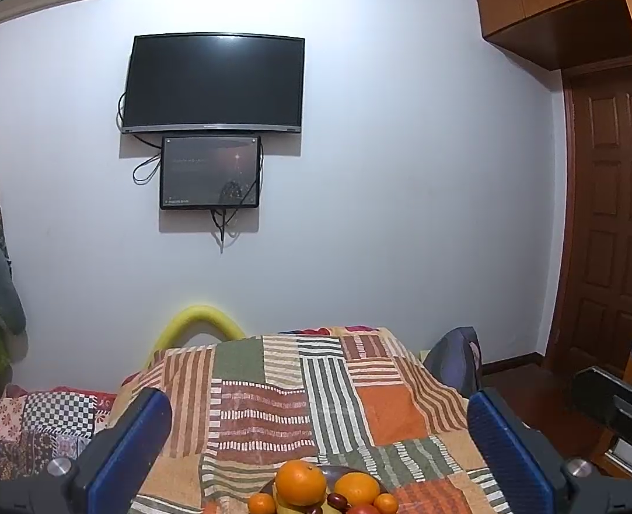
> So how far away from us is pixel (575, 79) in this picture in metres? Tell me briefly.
Maybe 1.65 metres.
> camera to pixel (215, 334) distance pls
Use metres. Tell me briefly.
1.46 metres or so.
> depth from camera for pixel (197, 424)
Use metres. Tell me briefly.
The camera is 0.58 metres from pixel (197, 424).
